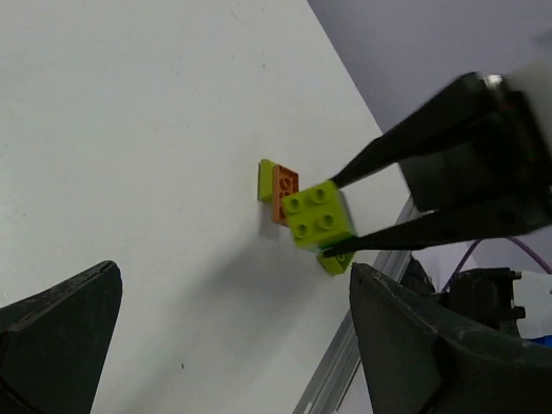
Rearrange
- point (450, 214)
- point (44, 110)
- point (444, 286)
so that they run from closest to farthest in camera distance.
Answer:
point (450, 214) < point (44, 110) < point (444, 286)

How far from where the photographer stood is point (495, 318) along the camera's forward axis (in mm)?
462

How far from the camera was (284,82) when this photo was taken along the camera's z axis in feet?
1.802

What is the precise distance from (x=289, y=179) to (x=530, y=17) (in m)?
0.425

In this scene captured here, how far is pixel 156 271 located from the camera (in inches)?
13.38

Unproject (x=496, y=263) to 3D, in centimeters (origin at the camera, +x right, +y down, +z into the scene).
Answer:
(42.1, 10.9, 81.0)

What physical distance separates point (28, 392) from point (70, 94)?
301 millimetres

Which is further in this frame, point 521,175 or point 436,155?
point 436,155

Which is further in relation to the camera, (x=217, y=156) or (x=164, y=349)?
(x=217, y=156)

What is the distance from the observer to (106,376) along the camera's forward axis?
286 mm

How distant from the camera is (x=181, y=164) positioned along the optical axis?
39.0 cm

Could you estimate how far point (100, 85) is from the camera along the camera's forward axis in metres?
0.352

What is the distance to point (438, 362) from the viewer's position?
79 millimetres

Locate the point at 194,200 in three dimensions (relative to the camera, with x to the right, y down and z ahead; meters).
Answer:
(-0.078, -0.006, 0.389)

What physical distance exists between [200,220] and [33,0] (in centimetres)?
23.0

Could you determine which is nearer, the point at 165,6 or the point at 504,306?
the point at 165,6

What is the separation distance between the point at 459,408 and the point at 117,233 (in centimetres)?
29.9

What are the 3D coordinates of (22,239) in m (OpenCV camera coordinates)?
(-0.176, 0.022, 0.273)

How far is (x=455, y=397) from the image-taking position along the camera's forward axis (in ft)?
0.239

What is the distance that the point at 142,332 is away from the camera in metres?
0.316

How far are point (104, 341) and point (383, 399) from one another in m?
0.087

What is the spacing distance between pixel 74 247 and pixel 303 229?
0.175 metres

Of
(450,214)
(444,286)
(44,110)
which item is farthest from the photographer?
(444,286)
